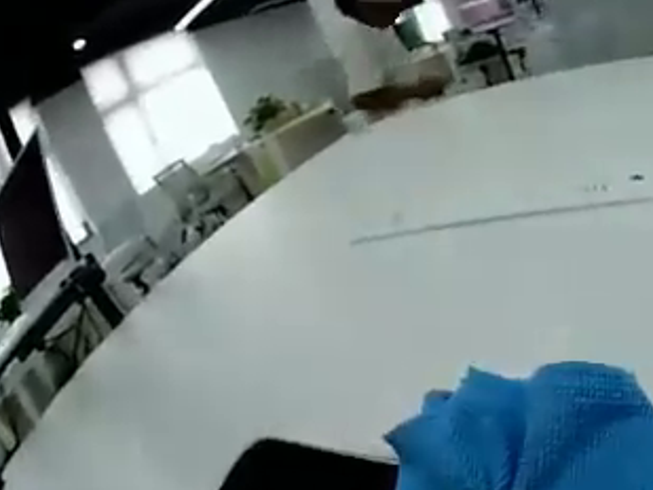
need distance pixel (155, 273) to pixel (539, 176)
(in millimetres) 4045 mm.
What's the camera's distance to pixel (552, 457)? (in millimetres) 96 mm.
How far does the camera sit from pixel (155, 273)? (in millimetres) 3944 mm.
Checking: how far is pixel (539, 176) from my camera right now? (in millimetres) 317 mm.
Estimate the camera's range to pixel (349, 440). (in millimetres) 182 mm.
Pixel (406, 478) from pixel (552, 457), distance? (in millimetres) 48 mm.
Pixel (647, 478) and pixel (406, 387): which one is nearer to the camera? Pixel (647, 478).
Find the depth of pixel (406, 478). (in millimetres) 124 mm.
